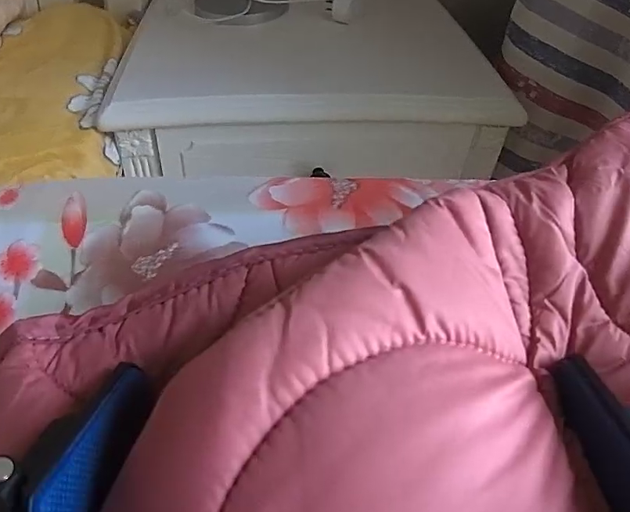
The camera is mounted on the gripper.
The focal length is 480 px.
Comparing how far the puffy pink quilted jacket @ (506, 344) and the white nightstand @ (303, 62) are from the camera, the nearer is the puffy pink quilted jacket.
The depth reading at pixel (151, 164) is 58.6 cm.
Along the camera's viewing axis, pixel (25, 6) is 70.4 cm out.
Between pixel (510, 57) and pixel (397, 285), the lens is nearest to pixel (397, 285).
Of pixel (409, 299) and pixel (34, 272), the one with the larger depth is pixel (34, 272).
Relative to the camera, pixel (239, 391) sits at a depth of 8.5 cm.
